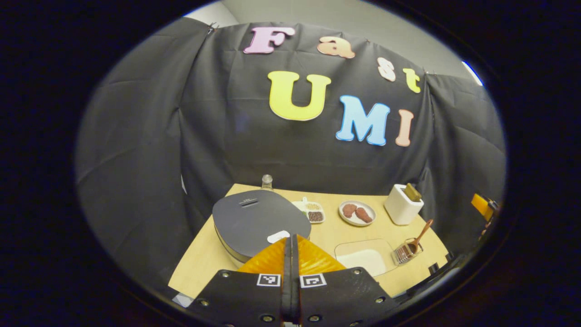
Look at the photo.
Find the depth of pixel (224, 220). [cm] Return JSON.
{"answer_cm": 32.7}

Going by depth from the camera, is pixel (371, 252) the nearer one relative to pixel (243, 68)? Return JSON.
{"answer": true}

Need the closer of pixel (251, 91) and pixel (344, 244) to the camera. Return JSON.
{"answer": "pixel (344, 244)"}

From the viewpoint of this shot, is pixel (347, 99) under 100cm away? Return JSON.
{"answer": true}

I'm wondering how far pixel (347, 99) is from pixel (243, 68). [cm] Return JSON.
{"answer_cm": 65.9}

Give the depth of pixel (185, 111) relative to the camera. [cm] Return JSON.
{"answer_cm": 64.9}

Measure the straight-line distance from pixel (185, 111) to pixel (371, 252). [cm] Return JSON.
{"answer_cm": 126.4}

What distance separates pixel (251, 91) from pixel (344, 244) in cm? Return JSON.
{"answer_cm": 98.5}

